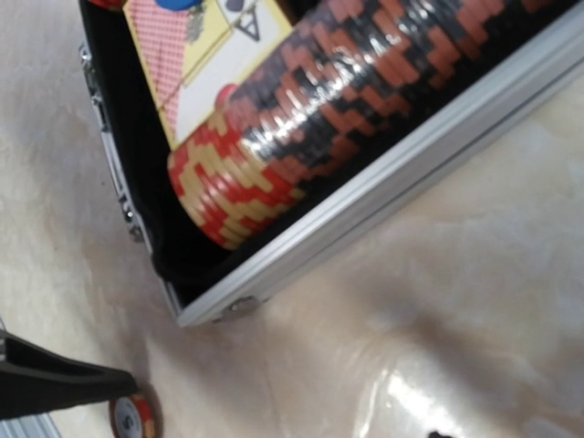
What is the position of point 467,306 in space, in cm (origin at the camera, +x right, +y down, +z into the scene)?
(5.1, 2.4, 12.6)

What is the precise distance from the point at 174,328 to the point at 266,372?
55 millimetres

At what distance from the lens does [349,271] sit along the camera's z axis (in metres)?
0.150

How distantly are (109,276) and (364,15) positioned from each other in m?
0.195

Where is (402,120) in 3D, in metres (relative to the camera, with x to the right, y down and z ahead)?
(0.028, -0.024, 0.112)

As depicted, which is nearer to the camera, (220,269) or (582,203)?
(582,203)

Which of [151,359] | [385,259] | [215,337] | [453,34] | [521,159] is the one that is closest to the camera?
[453,34]

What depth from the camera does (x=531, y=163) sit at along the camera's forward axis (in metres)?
0.116

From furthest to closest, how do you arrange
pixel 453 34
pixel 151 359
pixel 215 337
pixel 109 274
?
1. pixel 109 274
2. pixel 151 359
3. pixel 215 337
4. pixel 453 34

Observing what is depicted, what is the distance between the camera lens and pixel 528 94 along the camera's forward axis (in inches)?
4.08

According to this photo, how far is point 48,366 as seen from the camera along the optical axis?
0.198 meters

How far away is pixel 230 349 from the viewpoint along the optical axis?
181 millimetres

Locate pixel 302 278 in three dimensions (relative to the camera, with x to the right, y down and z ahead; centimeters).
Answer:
(0.5, 2.1, 16.1)

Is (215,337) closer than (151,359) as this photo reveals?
Yes

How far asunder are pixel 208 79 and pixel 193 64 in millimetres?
11

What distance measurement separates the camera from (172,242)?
156mm

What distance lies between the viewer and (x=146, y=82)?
0.186 metres

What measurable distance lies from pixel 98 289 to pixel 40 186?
10.7 cm

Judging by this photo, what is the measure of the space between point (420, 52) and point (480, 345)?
8.0 cm

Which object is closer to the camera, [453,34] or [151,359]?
[453,34]

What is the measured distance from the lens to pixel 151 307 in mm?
214

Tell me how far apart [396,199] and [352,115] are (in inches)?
1.23

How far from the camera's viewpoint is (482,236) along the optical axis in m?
0.124
